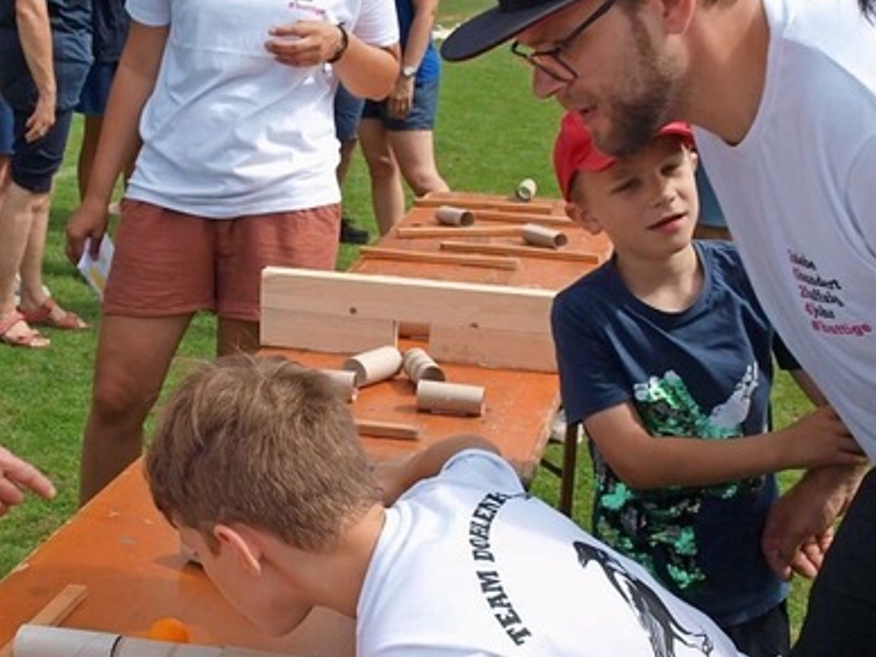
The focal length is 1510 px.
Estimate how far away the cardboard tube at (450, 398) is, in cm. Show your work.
Endpoints: (415, 395), (485, 401)
Real span ≈ 14.7 cm
Span in the image = √((485 - 415)² + (401 - 395)²) = 70 px
Depth = focal length × real span / span in the image = 1510 × 14.7 / 70 = 317.1 cm
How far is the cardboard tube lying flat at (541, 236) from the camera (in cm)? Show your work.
Endpoints: (520, 232), (568, 241)
Real span ≈ 14.8 cm
Span in the image = √((568 - 520)² + (241 - 232)²) = 49 px
Depth = focal length × real span / span in the image = 1510 × 14.8 / 49 = 456.1 cm
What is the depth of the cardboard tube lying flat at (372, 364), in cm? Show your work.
Endpoints: (343, 370), (400, 352)
Real span ≈ 13.4 cm
Span in the image = √((400 - 343)² + (370 - 352)²) = 60 px
Depth = focal length × real span / span in the image = 1510 × 13.4 / 60 = 337.2 cm
